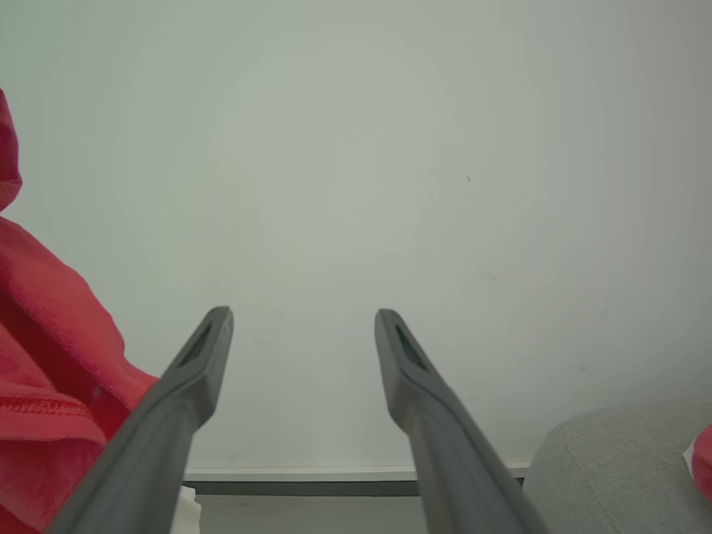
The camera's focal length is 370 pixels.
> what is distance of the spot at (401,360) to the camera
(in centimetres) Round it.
9
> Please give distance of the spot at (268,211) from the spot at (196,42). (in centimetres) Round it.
29
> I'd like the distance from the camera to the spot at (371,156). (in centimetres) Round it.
59
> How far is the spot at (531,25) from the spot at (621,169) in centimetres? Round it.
24
